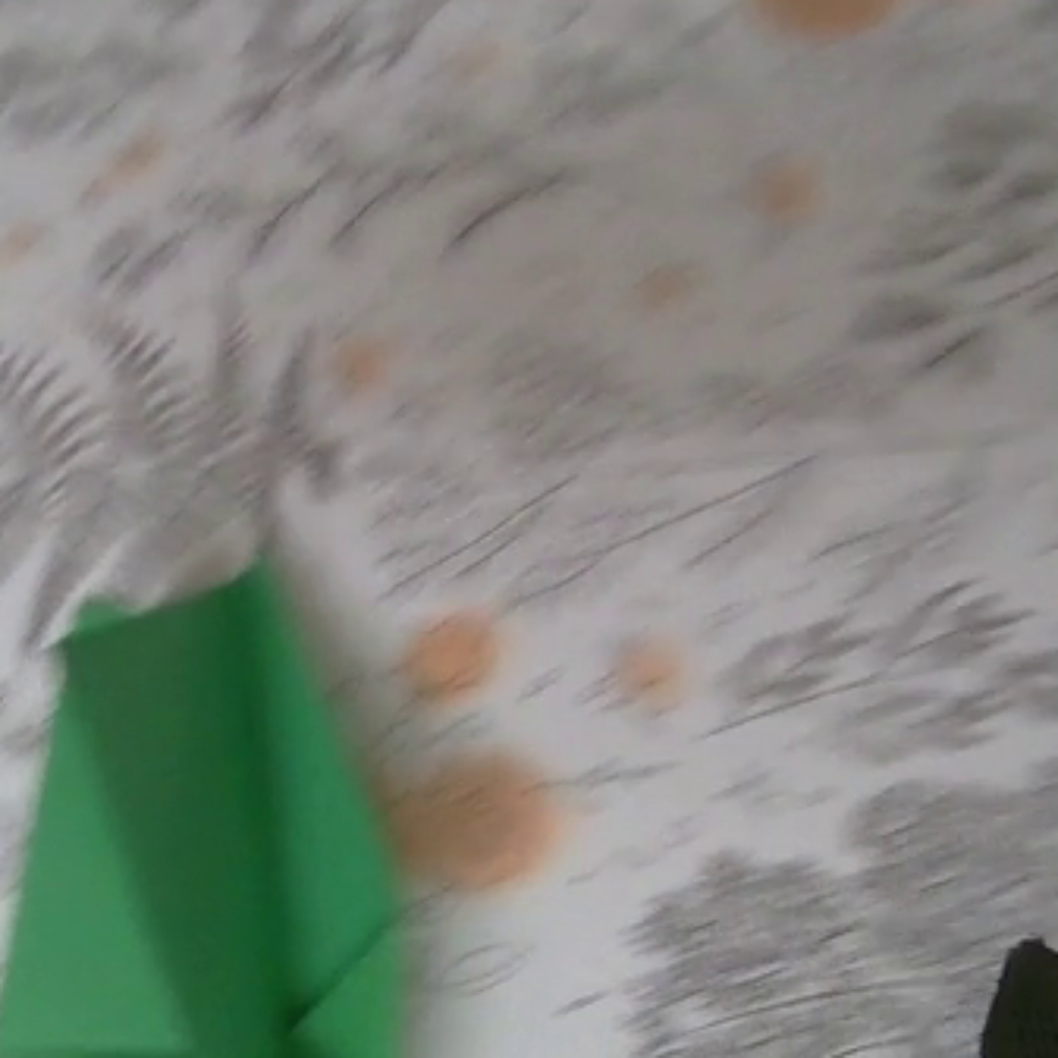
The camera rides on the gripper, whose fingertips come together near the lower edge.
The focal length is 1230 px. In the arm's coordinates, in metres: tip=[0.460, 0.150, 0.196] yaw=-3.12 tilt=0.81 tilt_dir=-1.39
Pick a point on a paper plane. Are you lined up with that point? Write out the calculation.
Paper plane: pixel (221, 965)
Where the gripper would land, going straight down: (546, 1019)
Gap right in the picture: about -0.065 m
Gap up in the picture: about 0.011 m
Picture right, in the arm's axes = (cos(yaw), sin(yaw)) = (cos(-3.12), sin(-3.12)) = (-1.000, -0.022)
Picture up, in the arm's axes = (-sin(yaw), cos(yaw)) = (0.022, -1.000)
Move = gap right * picture right + gap up * picture up = -0.065 * (-1.000, -0.022) + 0.011 * (0.022, -1.000) = (0.065, -0.010) m
Goal = tip + move = (0.460, 0.150) + (0.065, -0.010) = (0.525, 0.140) m
Length of the move = sqrt(0.065^2 + (-0.010)^2) = 0.066 m
Lined up (within 0.02 m)? 0.066 >= 0.02, so no
